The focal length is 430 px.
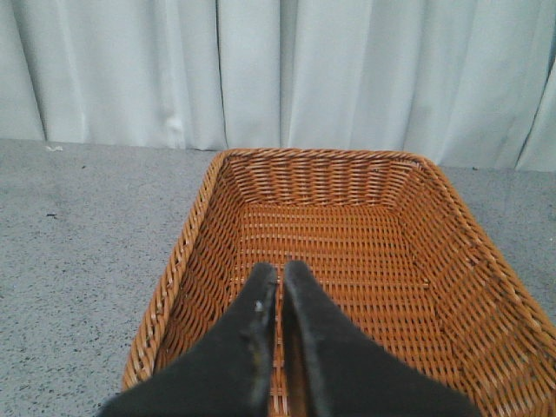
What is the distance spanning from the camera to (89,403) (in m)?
0.275

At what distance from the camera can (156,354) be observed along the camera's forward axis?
232 millimetres

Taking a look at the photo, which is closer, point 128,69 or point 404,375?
point 404,375

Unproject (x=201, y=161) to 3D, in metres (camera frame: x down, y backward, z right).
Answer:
(-0.042, -0.607, -0.110)

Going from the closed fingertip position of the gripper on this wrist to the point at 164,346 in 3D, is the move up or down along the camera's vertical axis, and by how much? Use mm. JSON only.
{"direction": "down", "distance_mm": 55}

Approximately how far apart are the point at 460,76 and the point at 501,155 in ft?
0.446

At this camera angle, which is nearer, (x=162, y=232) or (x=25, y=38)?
(x=162, y=232)

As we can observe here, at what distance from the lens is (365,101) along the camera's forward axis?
591 mm

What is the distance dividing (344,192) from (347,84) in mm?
174

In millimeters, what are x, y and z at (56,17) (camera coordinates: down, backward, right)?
(-228, -570, -293)

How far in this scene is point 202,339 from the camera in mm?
75

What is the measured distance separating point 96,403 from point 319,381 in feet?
0.891

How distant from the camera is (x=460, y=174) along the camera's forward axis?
60.7 cm

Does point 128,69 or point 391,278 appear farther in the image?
point 128,69

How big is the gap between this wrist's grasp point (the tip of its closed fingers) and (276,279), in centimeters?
23.3

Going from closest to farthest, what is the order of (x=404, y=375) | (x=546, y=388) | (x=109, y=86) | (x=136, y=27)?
(x=404, y=375), (x=546, y=388), (x=136, y=27), (x=109, y=86)

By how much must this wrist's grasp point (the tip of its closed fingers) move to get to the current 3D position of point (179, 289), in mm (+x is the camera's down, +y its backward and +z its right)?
(32, -167, -65)

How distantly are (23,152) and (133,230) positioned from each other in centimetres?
27.9

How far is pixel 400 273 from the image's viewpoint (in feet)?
1.240

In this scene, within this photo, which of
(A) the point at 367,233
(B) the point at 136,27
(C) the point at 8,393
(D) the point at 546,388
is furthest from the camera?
(B) the point at 136,27

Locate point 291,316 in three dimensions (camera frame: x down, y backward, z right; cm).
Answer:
(2.6, -9.0, 0.3)

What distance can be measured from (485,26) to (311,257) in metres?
0.365

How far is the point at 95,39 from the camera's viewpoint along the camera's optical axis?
0.574 metres

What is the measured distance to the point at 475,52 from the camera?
1.777ft

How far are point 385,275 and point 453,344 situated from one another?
0.269 ft

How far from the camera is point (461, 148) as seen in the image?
0.610 meters

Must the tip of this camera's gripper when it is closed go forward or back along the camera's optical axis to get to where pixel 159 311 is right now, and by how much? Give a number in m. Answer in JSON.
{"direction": "forward", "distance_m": 0.141}
